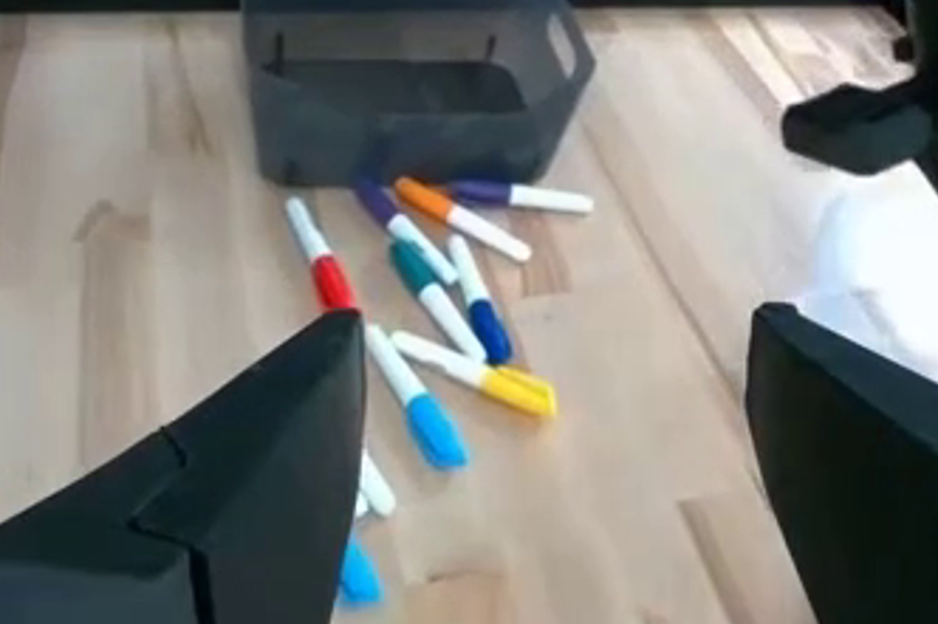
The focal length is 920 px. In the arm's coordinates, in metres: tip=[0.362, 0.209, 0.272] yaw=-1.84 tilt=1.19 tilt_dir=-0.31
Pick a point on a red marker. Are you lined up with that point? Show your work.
Red marker: pixel (326, 266)
Going straight down, the gripper lands: below the image
Error right in the image ≈ -0.066 m
Error up in the image ≈ 0.258 m
Image right, in the arm's axes = (cos(yaw), sin(yaw)) = (cos(-1.84), sin(-1.84)) = (-0.266, -0.964)
Image up, in the arm's axes = (-sin(yaw), cos(yaw)) = (0.964, -0.266)
Move = error right × image right + error up × image up = -0.066 × (-0.266, -0.964) + 0.258 × (0.964, -0.266) = (0.266, -0.005) m
Goal = tip + move = (0.362, 0.209) + (0.266, -0.005) = (0.628, 0.204) m
Length of the move = √(0.266² + (-0.005)²) = 0.266 m
Lined up (within 0.02 m)? 0.266 ≥ 0.02, so no
